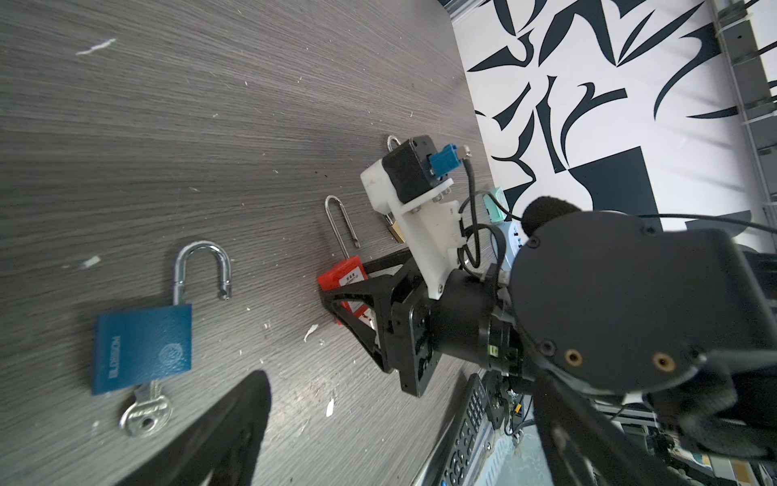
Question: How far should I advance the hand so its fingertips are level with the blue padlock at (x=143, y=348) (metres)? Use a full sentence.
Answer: The fingertips would draw even with the blue padlock at (x=143, y=348) after a forward move of 0.038 metres.

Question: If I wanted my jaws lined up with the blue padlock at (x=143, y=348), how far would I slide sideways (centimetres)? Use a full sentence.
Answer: The horizontal offset in the image from the tool tip to the blue padlock at (x=143, y=348) is 12.8 centimetres to the left.

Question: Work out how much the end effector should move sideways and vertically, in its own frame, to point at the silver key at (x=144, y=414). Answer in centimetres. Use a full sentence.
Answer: The sideways and vertical offset from the gripper's axis to the silver key at (x=144, y=414) is 12.9 centimetres to the left and 5.3 centimetres down.

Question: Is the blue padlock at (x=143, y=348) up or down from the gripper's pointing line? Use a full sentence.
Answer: To aim directly at the blue padlock at (x=143, y=348), the end effector must shift, in its own frame, down.

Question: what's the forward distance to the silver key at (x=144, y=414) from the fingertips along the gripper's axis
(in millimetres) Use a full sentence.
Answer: Ignoring sideways offset, the silver key at (x=144, y=414) is ahead of the fingertips along the gripper's pointing direction by 25 millimetres.

